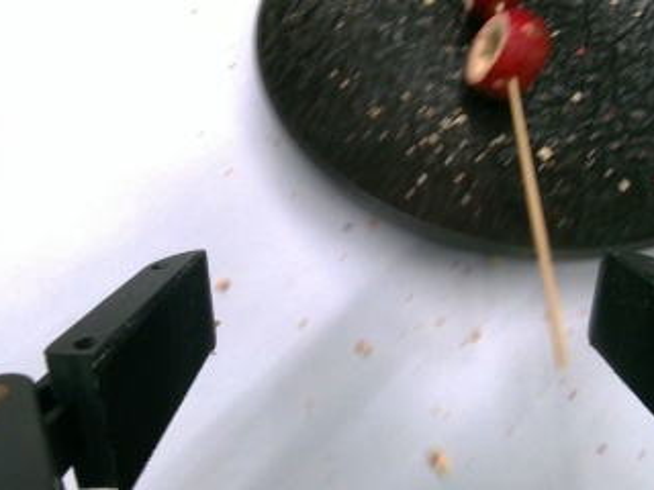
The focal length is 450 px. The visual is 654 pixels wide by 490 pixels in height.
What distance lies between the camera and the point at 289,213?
0.171 metres

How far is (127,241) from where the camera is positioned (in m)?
0.170

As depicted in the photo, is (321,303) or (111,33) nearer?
(321,303)

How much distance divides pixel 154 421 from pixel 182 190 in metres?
0.116

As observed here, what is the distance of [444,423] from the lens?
13.7 centimetres

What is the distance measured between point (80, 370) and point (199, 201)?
11.8 cm

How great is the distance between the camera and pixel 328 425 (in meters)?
0.139

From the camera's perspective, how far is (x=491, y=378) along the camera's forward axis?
0.141 metres

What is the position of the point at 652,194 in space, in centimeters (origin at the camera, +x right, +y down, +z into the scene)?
(11.3, -1.7, 14.5)

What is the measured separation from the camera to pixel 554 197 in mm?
150

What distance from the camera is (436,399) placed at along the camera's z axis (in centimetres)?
14.0

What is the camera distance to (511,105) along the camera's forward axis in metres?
0.164

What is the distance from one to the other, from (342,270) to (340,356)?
3.1 cm

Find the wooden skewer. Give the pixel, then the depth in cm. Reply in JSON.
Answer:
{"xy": [536, 219], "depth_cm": 14.1}

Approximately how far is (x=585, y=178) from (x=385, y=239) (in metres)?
0.076

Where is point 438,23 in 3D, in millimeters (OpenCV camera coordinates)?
(50, -100, 196)

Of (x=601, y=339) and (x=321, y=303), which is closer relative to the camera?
(x=601, y=339)
